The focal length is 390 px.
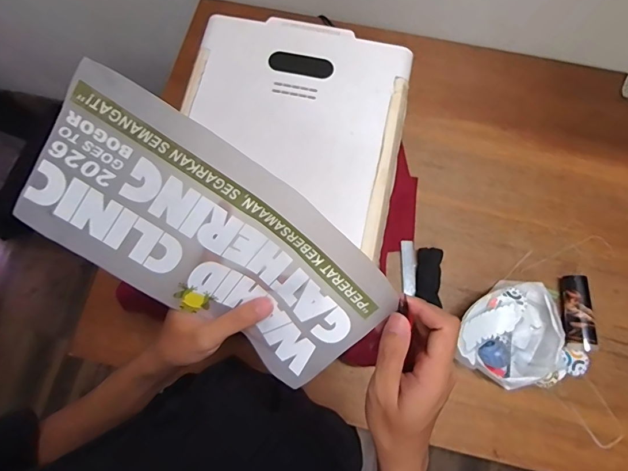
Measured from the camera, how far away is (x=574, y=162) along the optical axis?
883 mm

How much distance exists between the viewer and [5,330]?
1498 mm

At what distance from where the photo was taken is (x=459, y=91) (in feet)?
3.029

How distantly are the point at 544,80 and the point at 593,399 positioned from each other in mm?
716

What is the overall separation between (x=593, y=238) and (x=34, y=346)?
1900 millimetres

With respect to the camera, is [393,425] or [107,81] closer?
[107,81]

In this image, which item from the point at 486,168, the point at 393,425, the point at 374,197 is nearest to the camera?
the point at 393,425

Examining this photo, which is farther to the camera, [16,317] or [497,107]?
[16,317]

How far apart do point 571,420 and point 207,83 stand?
938 mm

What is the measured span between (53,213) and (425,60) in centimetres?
89.3

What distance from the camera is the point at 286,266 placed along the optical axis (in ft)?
1.045

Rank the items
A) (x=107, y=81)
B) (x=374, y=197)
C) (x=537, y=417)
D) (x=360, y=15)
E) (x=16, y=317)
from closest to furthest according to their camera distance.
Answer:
(x=107, y=81)
(x=374, y=197)
(x=537, y=417)
(x=360, y=15)
(x=16, y=317)

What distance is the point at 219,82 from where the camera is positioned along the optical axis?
714 mm

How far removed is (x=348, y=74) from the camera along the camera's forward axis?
715 millimetres

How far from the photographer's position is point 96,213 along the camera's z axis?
0.939 ft

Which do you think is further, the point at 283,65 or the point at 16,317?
the point at 16,317

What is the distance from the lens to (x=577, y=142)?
0.899m

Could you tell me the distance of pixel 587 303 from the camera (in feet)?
2.495

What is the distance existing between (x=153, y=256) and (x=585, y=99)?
1047 mm

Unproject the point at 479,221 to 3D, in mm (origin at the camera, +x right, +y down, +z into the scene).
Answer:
(361, -29, 846)

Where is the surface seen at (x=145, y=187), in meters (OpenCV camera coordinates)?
(-0.125, -0.035, 0.284)

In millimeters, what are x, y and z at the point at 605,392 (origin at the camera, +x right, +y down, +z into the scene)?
(563, 303, 756)

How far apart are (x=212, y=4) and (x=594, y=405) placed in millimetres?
1247
